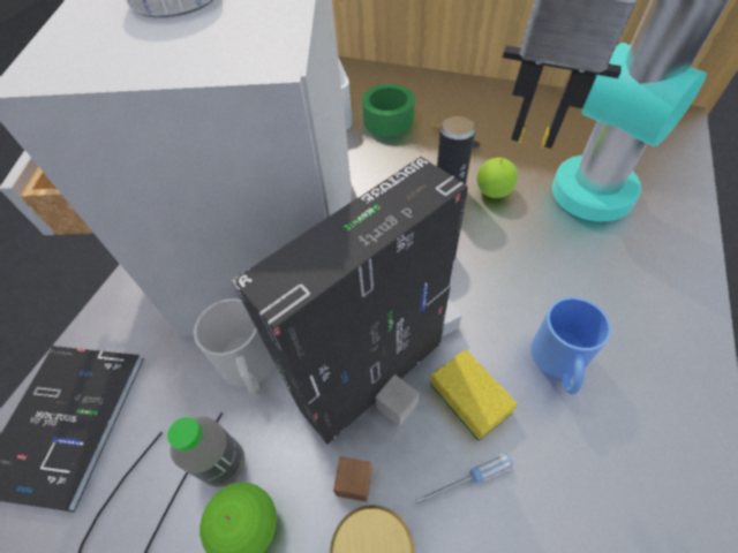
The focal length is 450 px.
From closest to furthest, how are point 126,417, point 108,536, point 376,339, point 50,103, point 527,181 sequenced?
1. point 50,103
2. point 376,339
3. point 108,536
4. point 126,417
5. point 527,181

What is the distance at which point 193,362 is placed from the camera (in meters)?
0.613

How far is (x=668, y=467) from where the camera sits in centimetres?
50.7

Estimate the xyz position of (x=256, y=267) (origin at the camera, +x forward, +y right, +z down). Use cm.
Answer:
(33.5, -8.4, -0.6)

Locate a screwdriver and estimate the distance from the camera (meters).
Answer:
[477, 474], 0.498 meters

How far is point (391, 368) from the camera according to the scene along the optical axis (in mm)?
528

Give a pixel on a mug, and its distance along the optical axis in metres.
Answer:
[575, 331], 0.594 metres

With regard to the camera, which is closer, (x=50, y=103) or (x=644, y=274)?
(x=50, y=103)

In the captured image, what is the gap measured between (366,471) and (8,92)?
466mm

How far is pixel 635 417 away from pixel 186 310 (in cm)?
57.5

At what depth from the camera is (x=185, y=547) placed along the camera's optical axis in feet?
1.590

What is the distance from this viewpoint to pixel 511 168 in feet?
2.370

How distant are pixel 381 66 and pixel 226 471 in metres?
0.895

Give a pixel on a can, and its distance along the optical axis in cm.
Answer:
[456,146], 67.0 cm

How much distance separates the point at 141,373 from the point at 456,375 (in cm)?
42.0

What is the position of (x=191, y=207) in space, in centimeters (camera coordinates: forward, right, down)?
(42.8, -16.9, -6.6)

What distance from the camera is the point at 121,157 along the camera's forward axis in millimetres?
378

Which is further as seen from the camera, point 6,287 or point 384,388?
point 6,287

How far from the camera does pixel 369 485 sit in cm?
50.7

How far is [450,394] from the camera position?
0.537 metres
